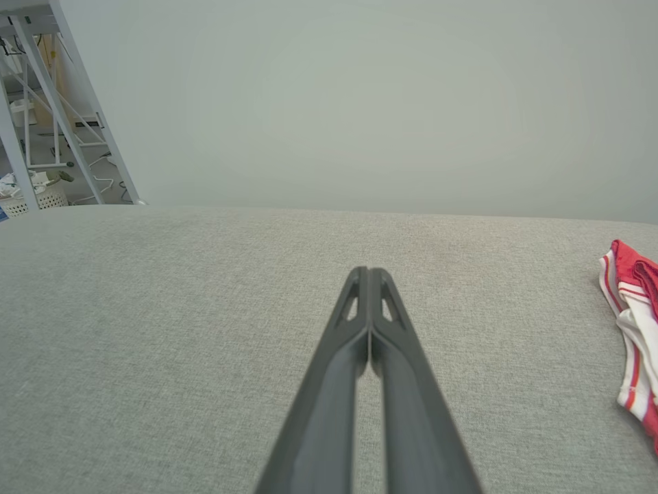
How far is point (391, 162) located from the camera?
0.622 metres

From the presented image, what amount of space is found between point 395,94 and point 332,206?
255 mm

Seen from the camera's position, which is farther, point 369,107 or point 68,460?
point 369,107

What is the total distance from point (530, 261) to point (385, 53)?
39.7 centimetres

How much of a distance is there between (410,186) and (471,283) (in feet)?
1.205

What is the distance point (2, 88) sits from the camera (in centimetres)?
98.1

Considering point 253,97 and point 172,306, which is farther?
point 253,97

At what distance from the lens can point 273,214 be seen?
47.1 centimetres

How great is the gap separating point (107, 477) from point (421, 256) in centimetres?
29.5

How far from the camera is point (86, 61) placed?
69.9 cm

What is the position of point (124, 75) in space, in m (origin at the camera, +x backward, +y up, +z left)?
(-0.692, 0.344, 0.410)

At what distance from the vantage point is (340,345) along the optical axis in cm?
7.5

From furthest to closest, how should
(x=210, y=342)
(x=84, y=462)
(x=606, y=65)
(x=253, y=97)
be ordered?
(x=253, y=97)
(x=606, y=65)
(x=210, y=342)
(x=84, y=462)

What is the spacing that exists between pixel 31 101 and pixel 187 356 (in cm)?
275.3

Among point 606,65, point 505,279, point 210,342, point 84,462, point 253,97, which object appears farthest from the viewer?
point 253,97

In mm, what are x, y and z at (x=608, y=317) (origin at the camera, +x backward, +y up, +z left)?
(-252, -57, -227)

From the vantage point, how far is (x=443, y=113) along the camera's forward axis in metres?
0.546

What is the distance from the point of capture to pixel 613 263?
269 mm

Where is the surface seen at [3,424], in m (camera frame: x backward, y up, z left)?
(-0.236, -0.122, 0.224)

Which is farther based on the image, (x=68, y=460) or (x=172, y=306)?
(x=172, y=306)

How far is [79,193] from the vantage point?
1.593 meters

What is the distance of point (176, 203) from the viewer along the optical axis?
2.786 feet

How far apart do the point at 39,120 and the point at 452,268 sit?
9.751 feet
